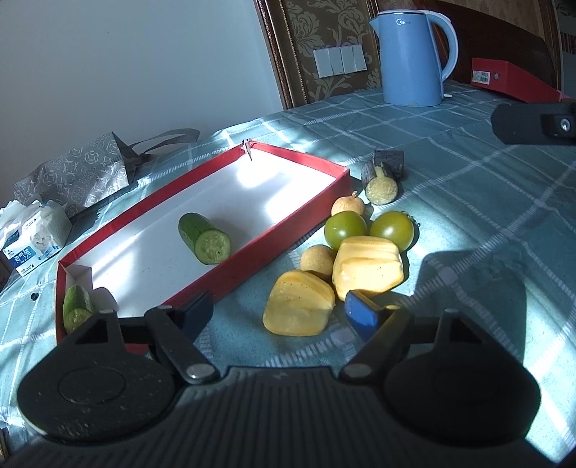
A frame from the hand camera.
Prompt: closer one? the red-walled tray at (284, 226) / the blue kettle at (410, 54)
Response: red-walled tray

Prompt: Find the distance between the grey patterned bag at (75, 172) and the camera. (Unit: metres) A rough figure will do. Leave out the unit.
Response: 0.42

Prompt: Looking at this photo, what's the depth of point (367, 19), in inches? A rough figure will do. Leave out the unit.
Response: 25

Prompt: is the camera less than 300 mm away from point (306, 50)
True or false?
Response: false

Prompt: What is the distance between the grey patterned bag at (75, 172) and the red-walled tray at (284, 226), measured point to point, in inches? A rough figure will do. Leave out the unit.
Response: 19

